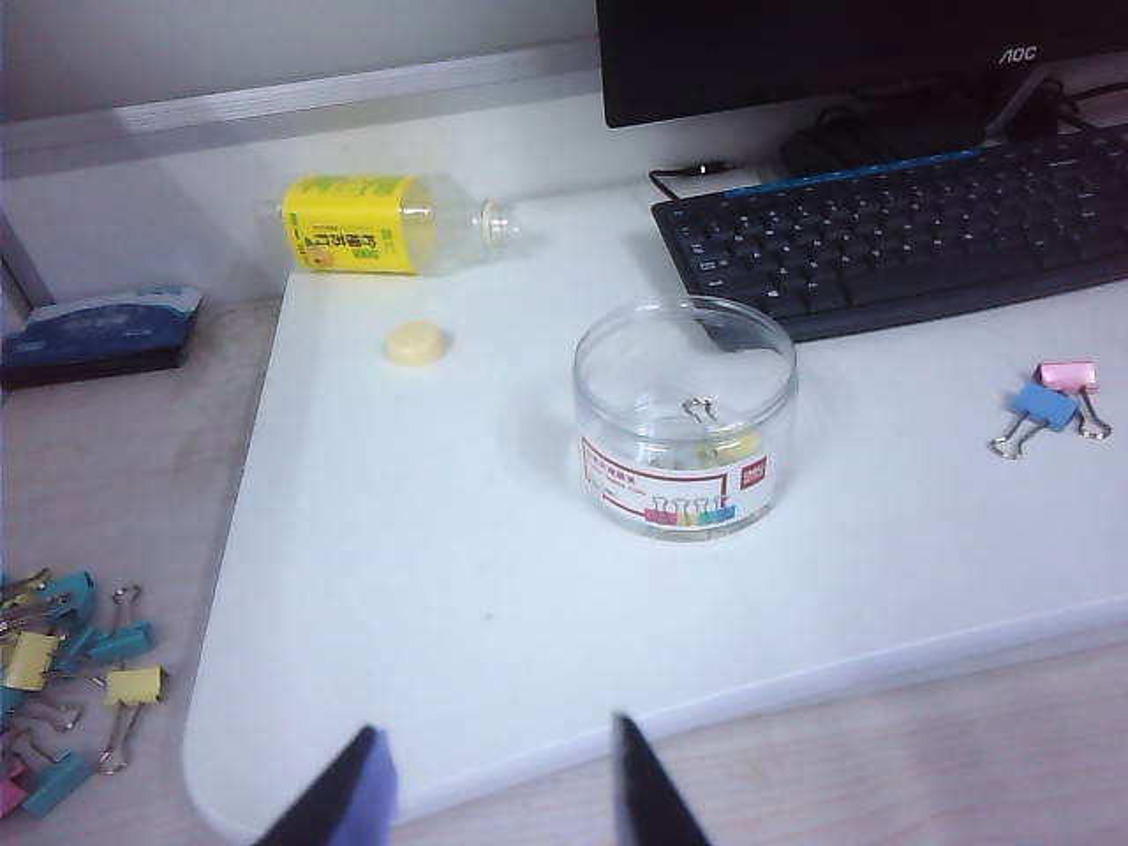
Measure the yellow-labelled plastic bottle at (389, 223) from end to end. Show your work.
Physical size: about 15.7 cm
Edges: (282, 223), (513, 223)
Size in pixels = 513 - 282 = 231 px
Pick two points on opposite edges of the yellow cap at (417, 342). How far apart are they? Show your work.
Physical size: about 3.4 cm
Edges: (385, 342), (443, 342)
Size in pixels = 443 - 385 = 58 px
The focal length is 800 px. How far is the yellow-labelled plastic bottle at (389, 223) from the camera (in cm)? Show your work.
Distance from the camera = focal length * physical size / size in pixels = 800 * 15.7 / 231 = 54.4 cm
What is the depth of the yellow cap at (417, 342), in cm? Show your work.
Distance from the camera = focal length * physical size / size in pixels = 800 * 3.4 / 58 = 46.9 cm
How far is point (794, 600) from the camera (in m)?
0.332
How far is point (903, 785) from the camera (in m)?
0.328
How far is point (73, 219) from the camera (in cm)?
60.9
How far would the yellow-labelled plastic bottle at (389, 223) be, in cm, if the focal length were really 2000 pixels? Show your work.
Distance from the camera = focal length * physical size / size in pixels = 2000 * 15.7 / 231 = 135.9 cm
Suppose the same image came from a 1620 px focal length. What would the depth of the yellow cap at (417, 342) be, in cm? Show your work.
Distance from the camera = focal length * physical size / size in pixels = 1620 * 3.4 / 58 = 95.0 cm
